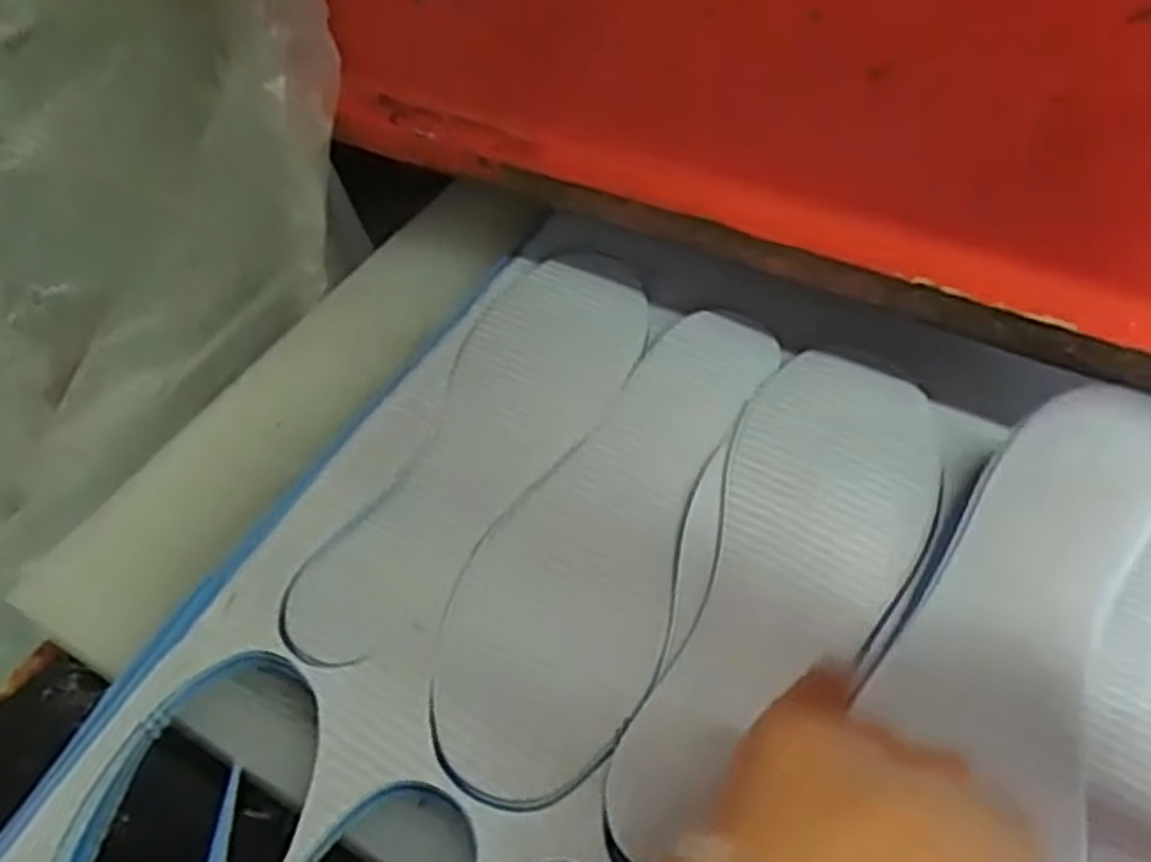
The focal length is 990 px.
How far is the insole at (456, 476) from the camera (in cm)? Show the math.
Opposite edges: (605, 275), (320, 666)
Real span ~ 23.7 cm
Span in the image = sqrt((605 - 320)**2 + (666 - 275)**2) = 484 px
Distance = focal length * real span / span in the image = 990 * 23.7 / 484 = 48.5 cm
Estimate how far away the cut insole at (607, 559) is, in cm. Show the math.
Opposite edges: (715, 312), (474, 793)
Real span ~ 24.5 cm
Span in the image = sqrt((715 - 474)**2 + (793 - 312)**2) = 538 px
Distance = focal length * real span / span in the image = 990 * 24.5 / 538 = 45.1 cm
